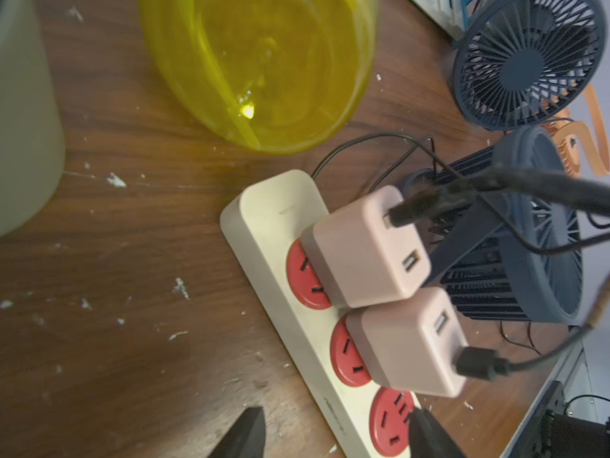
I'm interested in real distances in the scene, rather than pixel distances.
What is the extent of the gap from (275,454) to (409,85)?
309mm

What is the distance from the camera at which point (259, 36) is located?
110 millimetres

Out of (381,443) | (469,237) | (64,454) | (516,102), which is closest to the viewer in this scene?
(64,454)

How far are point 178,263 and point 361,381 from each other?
0.361 feet

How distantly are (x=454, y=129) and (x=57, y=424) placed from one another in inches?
15.28

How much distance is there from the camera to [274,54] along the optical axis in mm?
113

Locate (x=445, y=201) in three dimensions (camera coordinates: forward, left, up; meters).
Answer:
(0.087, -0.046, 0.008)

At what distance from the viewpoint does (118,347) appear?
0.406 feet

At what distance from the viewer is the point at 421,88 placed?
0.29 metres

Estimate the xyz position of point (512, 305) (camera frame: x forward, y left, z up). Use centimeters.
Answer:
(16.5, -13.8, -4.7)

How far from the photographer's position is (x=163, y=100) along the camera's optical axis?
0.518ft

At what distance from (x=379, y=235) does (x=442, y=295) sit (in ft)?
0.13

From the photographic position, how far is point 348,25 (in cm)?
10.5

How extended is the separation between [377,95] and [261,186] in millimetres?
167

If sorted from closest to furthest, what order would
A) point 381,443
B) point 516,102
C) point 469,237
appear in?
point 381,443, point 469,237, point 516,102

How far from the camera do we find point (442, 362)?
10.6cm

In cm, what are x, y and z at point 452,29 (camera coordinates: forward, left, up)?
(33.2, -17.7, 21.9)

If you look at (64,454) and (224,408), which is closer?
(64,454)

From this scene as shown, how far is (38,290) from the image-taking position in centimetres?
11.6

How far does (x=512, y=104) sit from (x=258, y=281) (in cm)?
34.4

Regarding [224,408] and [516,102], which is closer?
[224,408]

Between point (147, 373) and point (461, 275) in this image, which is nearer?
point (147, 373)

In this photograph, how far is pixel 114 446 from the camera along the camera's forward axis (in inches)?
4.45
